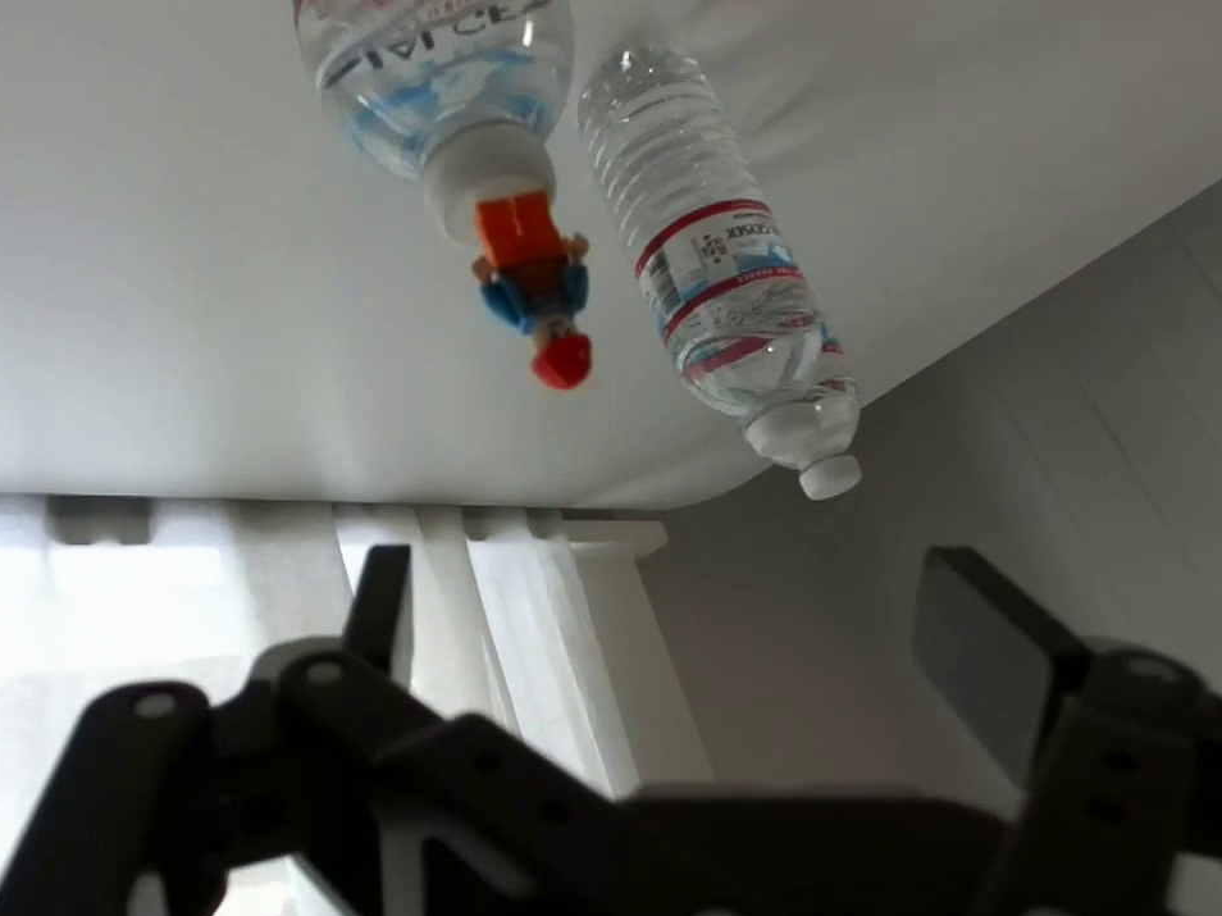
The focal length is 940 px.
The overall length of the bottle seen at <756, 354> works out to 227 mm.
